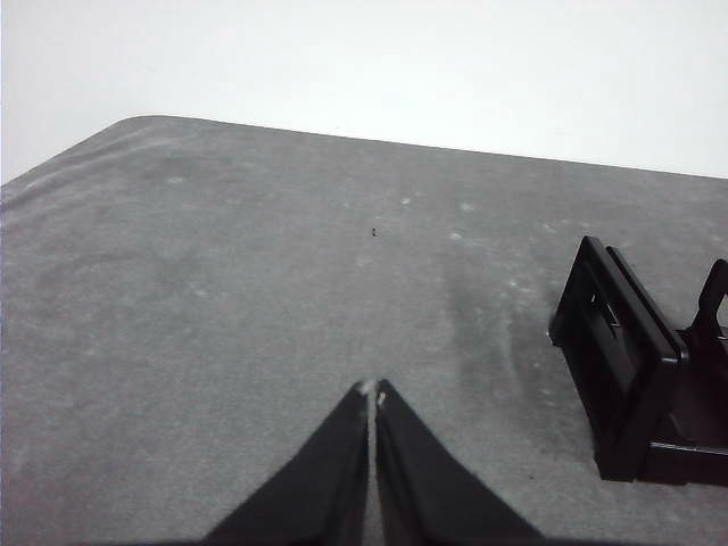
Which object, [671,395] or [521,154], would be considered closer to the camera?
[671,395]

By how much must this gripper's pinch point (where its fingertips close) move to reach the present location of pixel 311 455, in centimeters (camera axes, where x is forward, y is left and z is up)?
(-3.6, 1.1, -0.1)

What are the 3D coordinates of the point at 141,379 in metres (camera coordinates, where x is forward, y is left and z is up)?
(0.289, 0.129, -0.059)

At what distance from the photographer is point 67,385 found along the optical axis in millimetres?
281

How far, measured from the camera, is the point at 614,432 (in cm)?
25.4

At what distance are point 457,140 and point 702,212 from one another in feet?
0.99

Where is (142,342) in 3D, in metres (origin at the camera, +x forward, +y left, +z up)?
(0.315, 0.139, -0.042)

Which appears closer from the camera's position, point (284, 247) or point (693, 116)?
point (284, 247)

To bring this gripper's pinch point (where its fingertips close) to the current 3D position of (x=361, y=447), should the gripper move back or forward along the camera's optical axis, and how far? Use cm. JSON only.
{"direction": "back", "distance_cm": 2.4}

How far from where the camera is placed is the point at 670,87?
64.4 cm

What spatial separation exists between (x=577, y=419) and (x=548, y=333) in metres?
0.08

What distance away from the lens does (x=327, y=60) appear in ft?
2.13

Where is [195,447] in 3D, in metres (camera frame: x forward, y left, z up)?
(0.254, 0.087, -0.085)

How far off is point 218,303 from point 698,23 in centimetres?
63.2

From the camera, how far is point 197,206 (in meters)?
0.48

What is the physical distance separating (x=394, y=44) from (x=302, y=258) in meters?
0.35

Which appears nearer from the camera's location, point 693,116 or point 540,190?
point 540,190

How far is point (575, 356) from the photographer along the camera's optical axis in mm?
324

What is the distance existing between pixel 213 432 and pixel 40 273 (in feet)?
0.67

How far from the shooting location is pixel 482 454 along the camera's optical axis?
26.6 centimetres

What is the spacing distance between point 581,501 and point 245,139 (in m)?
0.57

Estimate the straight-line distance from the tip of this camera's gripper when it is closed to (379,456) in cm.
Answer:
1.7

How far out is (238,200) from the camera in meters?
0.50

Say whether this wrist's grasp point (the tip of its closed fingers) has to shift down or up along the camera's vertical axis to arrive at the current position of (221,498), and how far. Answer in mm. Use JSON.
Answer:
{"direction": "down", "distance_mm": 71}

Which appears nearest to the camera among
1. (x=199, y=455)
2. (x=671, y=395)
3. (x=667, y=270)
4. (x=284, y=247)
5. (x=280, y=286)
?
(x=671, y=395)

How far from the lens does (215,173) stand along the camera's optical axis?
556mm

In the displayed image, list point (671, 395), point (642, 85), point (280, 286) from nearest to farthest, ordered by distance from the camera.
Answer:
point (671, 395) → point (280, 286) → point (642, 85)
